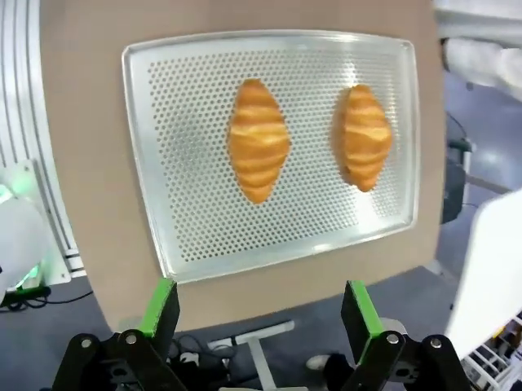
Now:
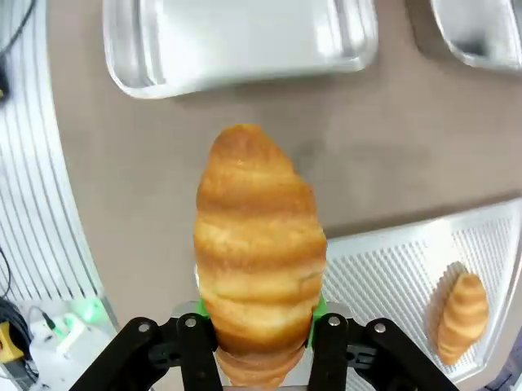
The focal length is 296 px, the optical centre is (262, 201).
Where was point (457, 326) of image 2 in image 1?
[357, 128]
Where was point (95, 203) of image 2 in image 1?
[56, 16]
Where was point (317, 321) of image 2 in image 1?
on the gripper
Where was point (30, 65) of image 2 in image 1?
out of view
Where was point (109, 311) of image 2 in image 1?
[37, 176]
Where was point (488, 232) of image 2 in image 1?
[373, 59]
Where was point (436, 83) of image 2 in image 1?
out of view
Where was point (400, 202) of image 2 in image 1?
[284, 16]
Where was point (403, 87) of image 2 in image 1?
out of view
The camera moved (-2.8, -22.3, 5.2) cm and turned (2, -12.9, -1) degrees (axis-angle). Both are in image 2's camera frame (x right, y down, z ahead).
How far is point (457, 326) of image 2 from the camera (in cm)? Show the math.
Match in image 1: (357, 128)
Lens distortion: too large to triangulate
Depth ≈ 26.7 cm
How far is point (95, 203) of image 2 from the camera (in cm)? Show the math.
Match in image 1: (56, 16)
Lens distortion: too large to triangulate
Depth ≈ 25.1 cm
